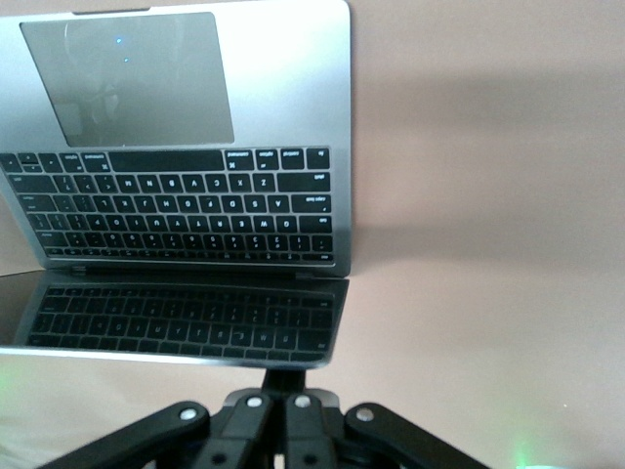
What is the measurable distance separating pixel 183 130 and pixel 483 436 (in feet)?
1.514

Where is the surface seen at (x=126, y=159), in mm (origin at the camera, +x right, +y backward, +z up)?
(-147, -293, 59)

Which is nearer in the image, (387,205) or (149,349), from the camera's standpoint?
(149,349)

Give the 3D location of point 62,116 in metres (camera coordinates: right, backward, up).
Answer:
(-0.189, -0.281, 0.090)

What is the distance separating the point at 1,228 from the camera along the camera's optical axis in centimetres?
35.2

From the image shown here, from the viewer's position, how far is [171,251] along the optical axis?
33.6cm

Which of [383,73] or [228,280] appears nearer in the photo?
[383,73]

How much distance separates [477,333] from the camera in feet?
1.177

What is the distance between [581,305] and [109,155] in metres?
0.415

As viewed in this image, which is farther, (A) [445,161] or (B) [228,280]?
(B) [228,280]

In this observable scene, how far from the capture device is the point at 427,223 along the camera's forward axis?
30.3cm

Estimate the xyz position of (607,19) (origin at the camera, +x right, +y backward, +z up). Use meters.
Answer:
(0.172, -0.221, 0.127)

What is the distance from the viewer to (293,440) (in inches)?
3.71

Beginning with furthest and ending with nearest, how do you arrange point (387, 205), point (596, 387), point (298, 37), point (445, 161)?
point (596, 387) > point (387, 205) > point (445, 161) > point (298, 37)

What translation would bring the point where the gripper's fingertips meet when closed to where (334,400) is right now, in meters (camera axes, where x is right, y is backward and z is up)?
(0.020, -0.007, -0.015)

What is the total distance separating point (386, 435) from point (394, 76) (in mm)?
220

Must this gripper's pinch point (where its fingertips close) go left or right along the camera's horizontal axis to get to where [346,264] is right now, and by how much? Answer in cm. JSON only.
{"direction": "right", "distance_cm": 3.8}

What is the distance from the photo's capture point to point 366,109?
26.2cm

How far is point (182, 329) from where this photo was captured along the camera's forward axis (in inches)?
9.99

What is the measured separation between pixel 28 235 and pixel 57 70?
0.166 meters

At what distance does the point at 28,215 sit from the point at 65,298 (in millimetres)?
100

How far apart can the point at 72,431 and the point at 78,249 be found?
1.146ft

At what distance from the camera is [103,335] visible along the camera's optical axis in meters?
0.250

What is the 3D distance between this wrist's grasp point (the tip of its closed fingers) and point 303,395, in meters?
0.045

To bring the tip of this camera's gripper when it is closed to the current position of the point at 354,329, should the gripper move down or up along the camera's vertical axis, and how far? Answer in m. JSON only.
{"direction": "down", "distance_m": 0.033}

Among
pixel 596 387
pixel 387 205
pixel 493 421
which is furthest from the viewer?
pixel 493 421

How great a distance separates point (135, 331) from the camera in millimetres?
252
